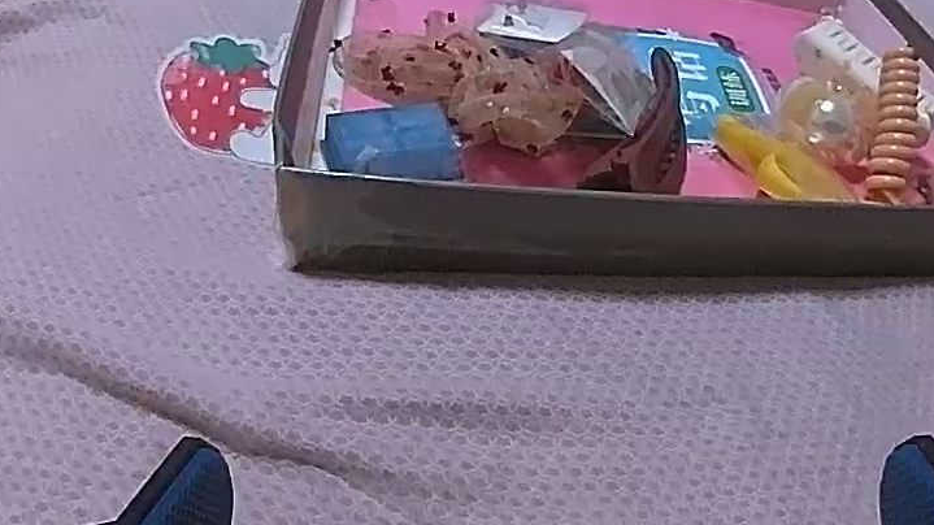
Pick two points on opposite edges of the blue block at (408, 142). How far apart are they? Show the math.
Real size ≈ 4.5 cm
Opposite edges: (322, 142), (457, 142)
Size in the image = 457 − 322 = 135 px
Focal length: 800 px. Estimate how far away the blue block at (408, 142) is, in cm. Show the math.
Distance = focal length × real size / size in the image = 800 × 4.5 / 135 = 26.7 cm
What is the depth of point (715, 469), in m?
0.218
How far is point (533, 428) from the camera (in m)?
0.218
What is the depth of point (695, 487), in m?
0.212
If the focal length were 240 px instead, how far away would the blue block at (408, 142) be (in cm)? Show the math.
Distance = focal length × real size / size in the image = 240 × 4.5 / 135 = 8.0 cm
